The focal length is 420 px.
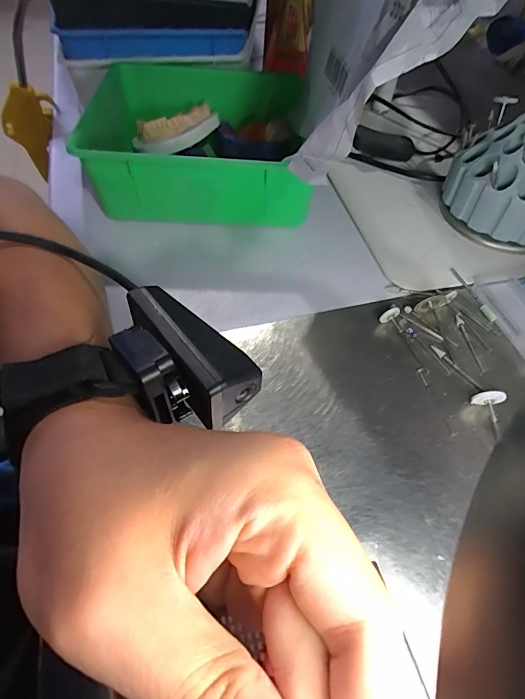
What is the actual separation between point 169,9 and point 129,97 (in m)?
0.080

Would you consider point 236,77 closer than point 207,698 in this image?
No

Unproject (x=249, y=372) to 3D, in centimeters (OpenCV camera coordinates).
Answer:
(-0.6, 1.0, 18.0)

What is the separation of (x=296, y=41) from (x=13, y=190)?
34.2 centimetres

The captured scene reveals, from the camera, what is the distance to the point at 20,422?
0.148 meters

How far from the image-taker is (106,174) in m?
0.285

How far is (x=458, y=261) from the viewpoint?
0.366 metres

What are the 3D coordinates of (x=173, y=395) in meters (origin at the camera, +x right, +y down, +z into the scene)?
(-0.036, 0.018, 0.172)

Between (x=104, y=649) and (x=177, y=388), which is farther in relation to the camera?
(x=177, y=388)

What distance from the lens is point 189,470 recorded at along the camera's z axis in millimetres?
116

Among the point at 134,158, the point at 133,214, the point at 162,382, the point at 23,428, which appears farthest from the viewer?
the point at 133,214

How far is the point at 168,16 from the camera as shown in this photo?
353mm

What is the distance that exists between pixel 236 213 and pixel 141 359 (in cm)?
19.3

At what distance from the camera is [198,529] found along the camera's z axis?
110 millimetres

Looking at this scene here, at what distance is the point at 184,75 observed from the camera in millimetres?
373

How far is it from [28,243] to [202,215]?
13.7 cm

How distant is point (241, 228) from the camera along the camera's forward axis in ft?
1.091

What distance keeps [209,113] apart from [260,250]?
147 millimetres

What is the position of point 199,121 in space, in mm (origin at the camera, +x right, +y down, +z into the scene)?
(-54, -196, 351)

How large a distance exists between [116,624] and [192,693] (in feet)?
0.075

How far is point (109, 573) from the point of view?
0.331 feet

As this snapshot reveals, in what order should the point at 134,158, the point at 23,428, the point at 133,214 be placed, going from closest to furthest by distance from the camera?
the point at 23,428, the point at 134,158, the point at 133,214

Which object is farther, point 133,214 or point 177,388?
point 133,214
